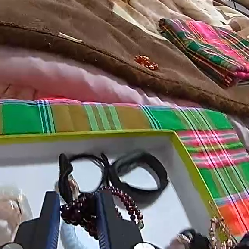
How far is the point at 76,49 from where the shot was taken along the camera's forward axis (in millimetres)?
413

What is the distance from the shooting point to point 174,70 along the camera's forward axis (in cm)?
57.3

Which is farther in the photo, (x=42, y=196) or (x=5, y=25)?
(x=5, y=25)

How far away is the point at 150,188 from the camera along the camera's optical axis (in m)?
0.276

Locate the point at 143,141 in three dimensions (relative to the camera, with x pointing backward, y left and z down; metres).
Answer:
(-0.296, -0.022, 0.019)

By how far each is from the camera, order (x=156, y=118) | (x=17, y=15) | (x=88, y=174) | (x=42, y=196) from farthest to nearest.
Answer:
(x=17, y=15) → (x=156, y=118) → (x=88, y=174) → (x=42, y=196)

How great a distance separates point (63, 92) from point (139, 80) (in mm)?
136

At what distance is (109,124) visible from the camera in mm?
323

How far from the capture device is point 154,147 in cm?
30.9

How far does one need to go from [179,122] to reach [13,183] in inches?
9.58

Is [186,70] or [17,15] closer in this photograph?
[17,15]

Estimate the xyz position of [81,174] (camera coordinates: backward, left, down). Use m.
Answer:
(-0.260, 0.042, 0.050)

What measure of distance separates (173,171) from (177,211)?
0.164 ft

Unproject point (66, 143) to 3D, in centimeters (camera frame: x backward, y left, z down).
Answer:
(-25.6, 5.7, 1.9)

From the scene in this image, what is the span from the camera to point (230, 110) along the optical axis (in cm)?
53.8

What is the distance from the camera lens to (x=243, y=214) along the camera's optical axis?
11.73 inches

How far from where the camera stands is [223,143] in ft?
1.254

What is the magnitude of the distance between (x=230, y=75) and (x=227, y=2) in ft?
5.913

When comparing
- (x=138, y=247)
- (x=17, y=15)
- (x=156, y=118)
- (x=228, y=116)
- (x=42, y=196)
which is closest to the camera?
(x=138, y=247)

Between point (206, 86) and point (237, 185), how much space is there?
10.95 inches

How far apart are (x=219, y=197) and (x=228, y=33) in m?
0.798

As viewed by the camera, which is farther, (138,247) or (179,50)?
(179,50)

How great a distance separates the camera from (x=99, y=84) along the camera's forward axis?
0.433 metres
